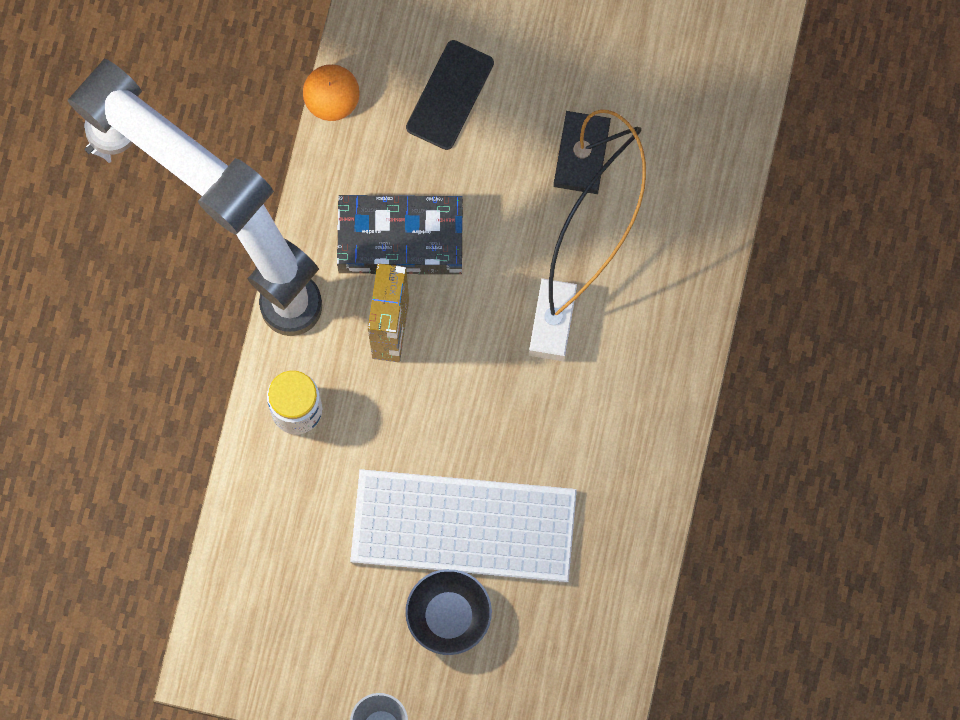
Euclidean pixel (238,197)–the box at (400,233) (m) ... 0.47
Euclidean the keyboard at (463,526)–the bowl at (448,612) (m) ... 0.12
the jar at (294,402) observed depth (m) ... 4.39
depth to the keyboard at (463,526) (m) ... 4.45
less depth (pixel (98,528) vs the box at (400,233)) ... box at (400,233)
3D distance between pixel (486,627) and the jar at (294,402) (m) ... 0.40
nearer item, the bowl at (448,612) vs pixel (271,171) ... bowl at (448,612)
